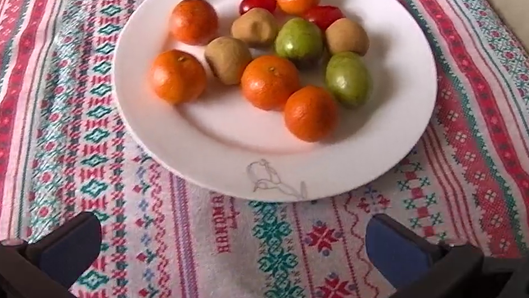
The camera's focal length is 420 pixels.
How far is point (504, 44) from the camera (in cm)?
25.4
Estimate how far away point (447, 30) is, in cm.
27.0
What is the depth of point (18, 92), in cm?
26.4
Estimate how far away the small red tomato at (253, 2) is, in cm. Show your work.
Real size ≈ 2.4 cm
Endpoints: (240, 3), (276, 2)
Apparent size = √((276 − 240)² + (3 − 2)²) = 36 px
Distance from the camera = focal length × real size / apparent size = 420 × 2.4 / 36 = 28.0 cm
